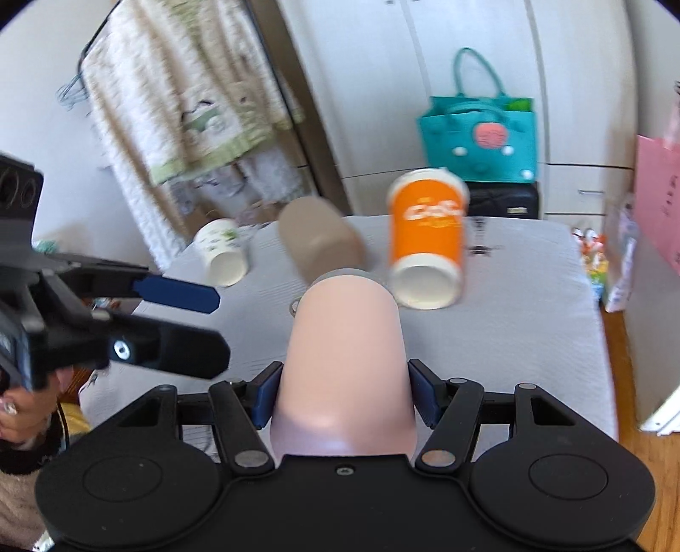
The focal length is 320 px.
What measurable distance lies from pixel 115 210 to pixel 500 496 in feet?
5.419

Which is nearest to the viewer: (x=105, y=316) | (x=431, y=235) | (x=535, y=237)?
(x=105, y=316)

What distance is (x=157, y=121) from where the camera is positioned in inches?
22.31

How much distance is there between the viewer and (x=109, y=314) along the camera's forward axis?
0.086 metres

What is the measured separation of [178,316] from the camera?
387 mm

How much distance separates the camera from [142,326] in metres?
0.091

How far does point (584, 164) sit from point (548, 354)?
923mm

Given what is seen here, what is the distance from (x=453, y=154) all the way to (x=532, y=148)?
206mm

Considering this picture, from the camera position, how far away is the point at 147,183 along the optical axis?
836mm

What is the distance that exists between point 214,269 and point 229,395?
32.6 centimetres

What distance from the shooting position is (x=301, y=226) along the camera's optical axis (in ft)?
1.055

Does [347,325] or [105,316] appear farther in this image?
[347,325]

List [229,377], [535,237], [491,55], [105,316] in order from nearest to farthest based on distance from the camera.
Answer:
[105,316] → [229,377] → [535,237] → [491,55]

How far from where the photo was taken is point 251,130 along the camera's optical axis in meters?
0.745

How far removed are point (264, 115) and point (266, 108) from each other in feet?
0.080

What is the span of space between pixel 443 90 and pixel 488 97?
0.131 m

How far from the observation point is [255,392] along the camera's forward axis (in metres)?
0.104

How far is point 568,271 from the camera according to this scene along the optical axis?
26.1cm

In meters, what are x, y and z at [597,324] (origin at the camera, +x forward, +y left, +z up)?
(0.211, -0.223, -0.026)

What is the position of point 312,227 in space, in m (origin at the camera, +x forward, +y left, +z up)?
(0.309, 0.032, 0.067)

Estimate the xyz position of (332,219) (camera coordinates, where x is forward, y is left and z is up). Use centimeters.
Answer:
(31.0, 1.2, 7.6)

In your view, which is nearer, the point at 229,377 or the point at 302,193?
the point at 229,377

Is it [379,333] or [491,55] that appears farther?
[491,55]
